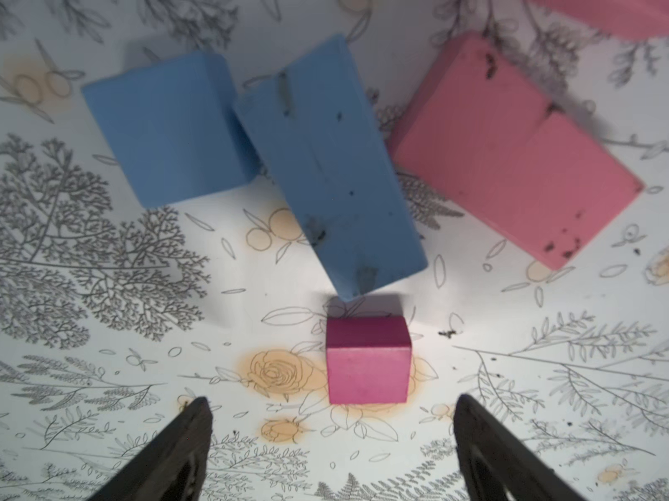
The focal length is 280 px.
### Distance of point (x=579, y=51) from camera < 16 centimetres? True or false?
True

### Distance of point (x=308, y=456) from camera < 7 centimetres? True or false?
False

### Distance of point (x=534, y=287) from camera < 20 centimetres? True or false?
True

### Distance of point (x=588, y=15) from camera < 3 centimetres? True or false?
False

